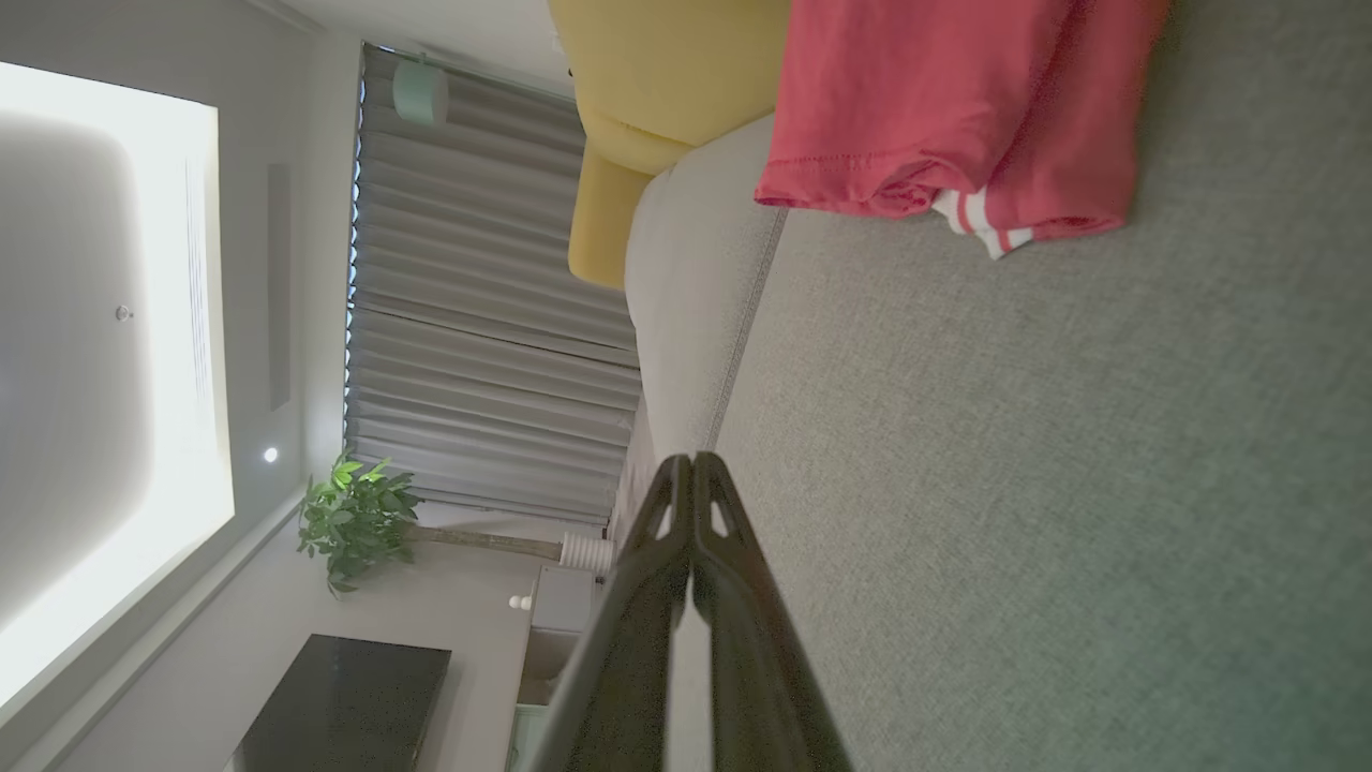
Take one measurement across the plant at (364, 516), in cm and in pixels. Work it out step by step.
Physical span ≈ 73.8 cm
Edge pixels: (318, 553), (408, 482)
Apparent span = sqrt((408 - 318)^2 + (553 - 482)^2) = 115 px
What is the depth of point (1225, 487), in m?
0.099
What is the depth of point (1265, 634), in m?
0.090
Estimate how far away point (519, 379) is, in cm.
387.6
